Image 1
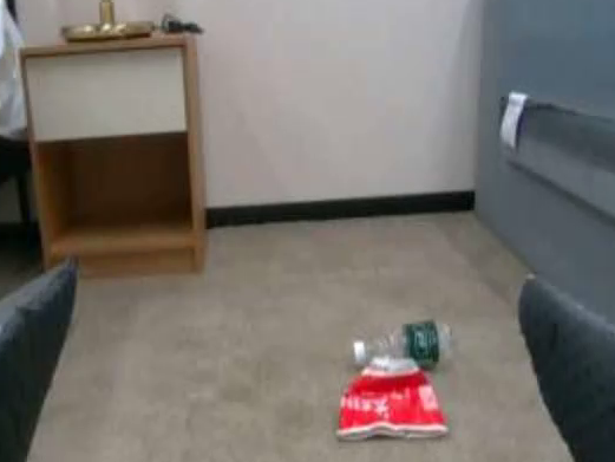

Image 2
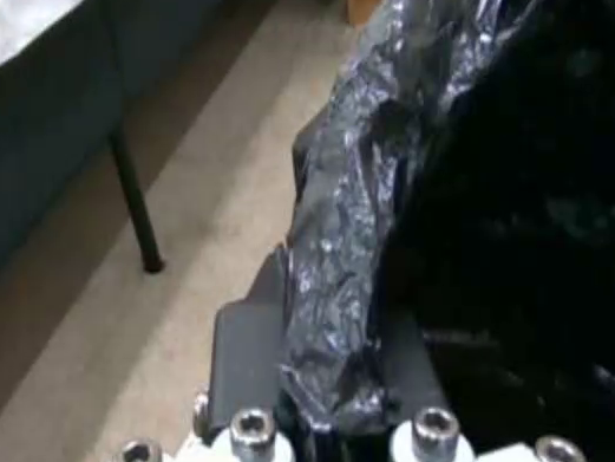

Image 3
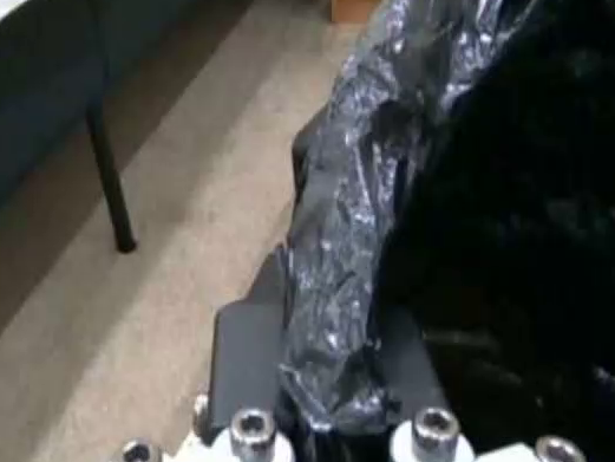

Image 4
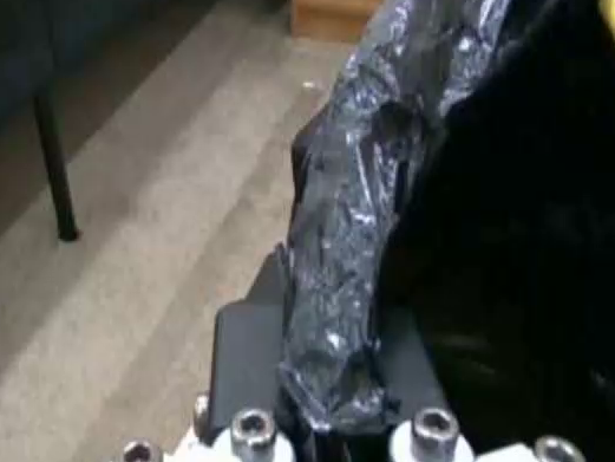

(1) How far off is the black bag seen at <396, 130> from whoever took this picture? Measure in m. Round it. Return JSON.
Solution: {"answer_m": 0.1}
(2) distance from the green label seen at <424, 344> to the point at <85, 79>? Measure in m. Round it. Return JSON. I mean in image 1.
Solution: {"answer_m": 0.9}
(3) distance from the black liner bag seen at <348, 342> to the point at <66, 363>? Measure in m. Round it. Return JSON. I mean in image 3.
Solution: {"answer_m": 0.7}
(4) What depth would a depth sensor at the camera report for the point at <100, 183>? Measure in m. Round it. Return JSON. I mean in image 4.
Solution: {"answer_m": 0.9}
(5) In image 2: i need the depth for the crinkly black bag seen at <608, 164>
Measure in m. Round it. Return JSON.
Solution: {"answer_m": 0.2}
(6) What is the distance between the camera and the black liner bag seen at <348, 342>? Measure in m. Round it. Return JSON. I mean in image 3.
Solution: {"answer_m": 0.1}
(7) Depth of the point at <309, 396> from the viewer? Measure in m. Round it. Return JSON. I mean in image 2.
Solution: {"answer_m": 0.1}
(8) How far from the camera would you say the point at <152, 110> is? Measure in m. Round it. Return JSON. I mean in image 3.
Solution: {"answer_m": 1.1}
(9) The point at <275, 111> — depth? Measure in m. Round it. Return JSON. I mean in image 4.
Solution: {"answer_m": 1.1}
